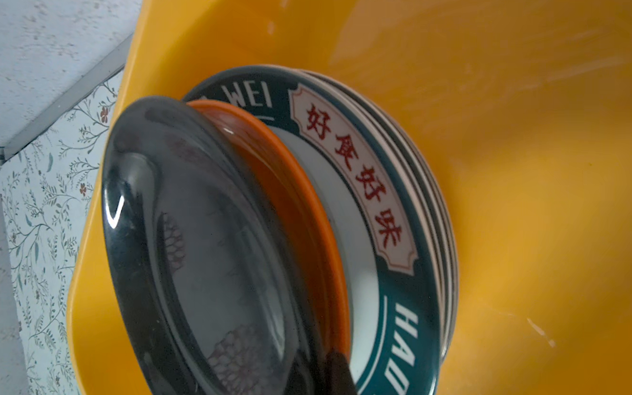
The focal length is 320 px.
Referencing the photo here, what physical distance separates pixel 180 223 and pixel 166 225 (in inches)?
0.44

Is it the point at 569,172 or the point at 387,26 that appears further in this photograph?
the point at 387,26

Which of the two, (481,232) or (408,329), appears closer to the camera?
(408,329)

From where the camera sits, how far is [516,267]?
0.136 metres

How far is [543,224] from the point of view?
129 millimetres

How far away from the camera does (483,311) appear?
0.145m

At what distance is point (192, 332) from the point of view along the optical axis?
0.488ft

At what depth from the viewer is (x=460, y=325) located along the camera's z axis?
0.495 feet

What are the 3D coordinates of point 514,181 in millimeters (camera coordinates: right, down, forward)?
(84, -6, 133)

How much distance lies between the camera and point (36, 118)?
46.1 cm

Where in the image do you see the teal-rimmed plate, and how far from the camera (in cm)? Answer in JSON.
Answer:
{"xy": [407, 307], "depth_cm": 11.1}

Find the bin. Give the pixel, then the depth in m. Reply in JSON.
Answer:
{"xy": [561, 159], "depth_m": 0.123}

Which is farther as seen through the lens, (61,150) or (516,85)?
(61,150)

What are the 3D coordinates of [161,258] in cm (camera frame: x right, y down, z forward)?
(-7.3, 2.7, 15.4)

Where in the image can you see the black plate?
(203, 267)

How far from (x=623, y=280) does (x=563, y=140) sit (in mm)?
53

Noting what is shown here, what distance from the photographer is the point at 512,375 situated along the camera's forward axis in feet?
0.460

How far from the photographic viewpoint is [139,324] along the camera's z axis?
169 millimetres

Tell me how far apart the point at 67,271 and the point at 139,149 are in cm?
37.6

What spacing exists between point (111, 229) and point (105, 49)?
272 mm
